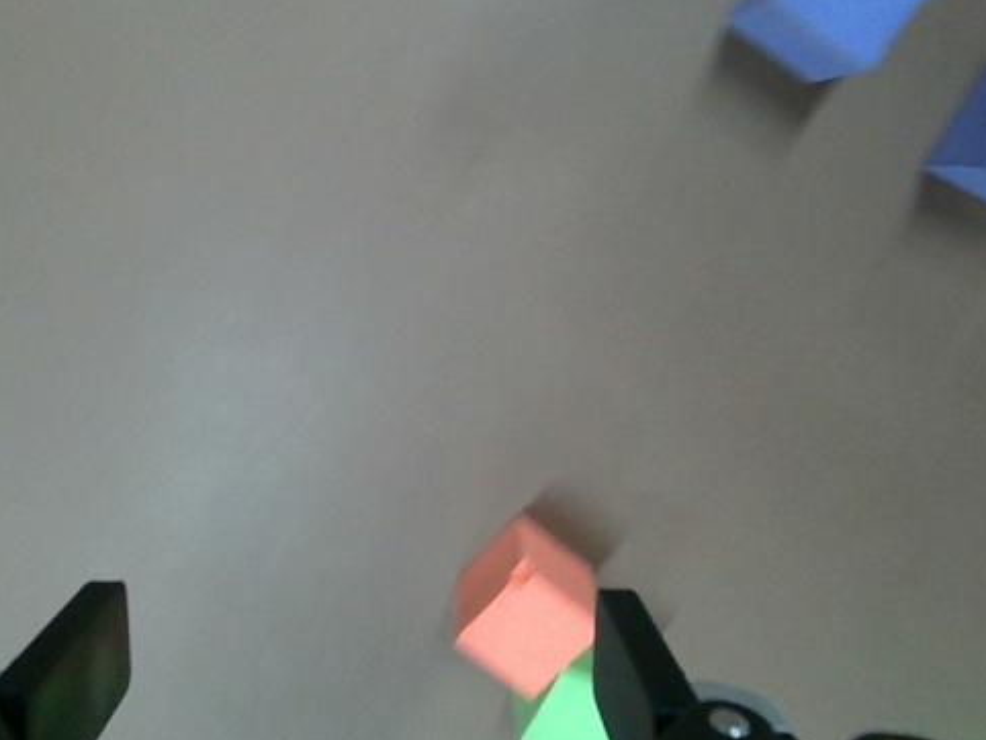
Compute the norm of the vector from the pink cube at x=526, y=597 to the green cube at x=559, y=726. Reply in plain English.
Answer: I get 9.3cm.
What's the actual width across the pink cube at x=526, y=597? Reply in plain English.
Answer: I'd estimate 8.2cm.
